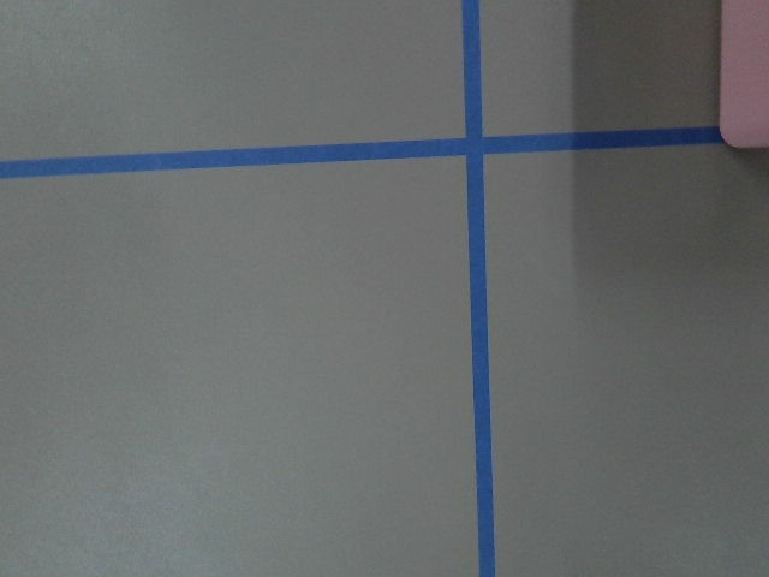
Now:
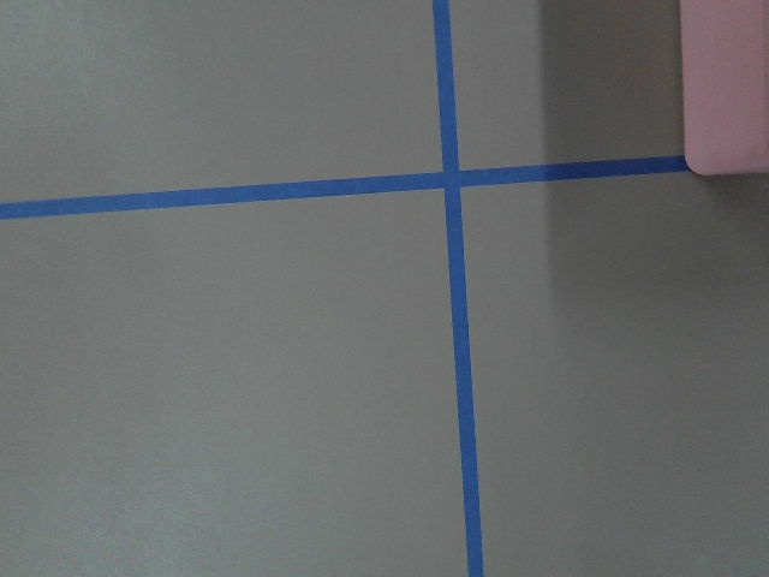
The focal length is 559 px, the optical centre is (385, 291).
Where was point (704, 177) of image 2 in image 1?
[739, 149]
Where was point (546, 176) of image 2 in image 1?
[573, 145]
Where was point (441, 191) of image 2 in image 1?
[463, 159]
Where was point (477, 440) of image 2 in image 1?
[493, 418]
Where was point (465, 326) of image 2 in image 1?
[484, 300]
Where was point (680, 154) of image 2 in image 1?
[715, 125]
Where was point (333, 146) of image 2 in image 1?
[351, 108]
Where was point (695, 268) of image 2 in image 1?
[724, 246]
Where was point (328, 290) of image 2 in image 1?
[343, 260]
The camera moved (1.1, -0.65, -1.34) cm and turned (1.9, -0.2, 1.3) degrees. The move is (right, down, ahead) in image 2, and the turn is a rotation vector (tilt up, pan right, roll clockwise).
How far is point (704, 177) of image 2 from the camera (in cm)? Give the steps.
Same point in image 1: (739, 149)
Lens distortion: small
With the camera's turn undone = (739, 149) rotated by (-1.9, 0.2, -1.3) degrees = (736, 160)
Disparity in x = 736 - 704 = 32 px
Pixels from centre = 736 - 385 = 351 px
Depth = (focal length * move right - pixels from centre * move ahead) / disparity = (559 * 1.1 - 351 * (-1.34)) / 32 = (614.9 - (-470.34)) / 32 = 1085.24 / 32 = 33.9 cm
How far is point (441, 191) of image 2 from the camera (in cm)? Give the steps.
Same point in image 1: (463, 159)
Lens distortion: small
With the camera's turn undone = (463, 159) rotated by (-1.9, 0.2, -1.3) degrees = (462, 177)
Disparity in x = 462 - 441 = 21 px
Pixels from centre = 462 - 385 = 77 px
Depth = (focal length * move right - pixels from centre * move ahead) / disparity = (559 * 1.1 - 77 * (-1.34)) / 21 = (614.9 - (-103.18)) / 21 = 718.08 / 21 = 34.2 cm
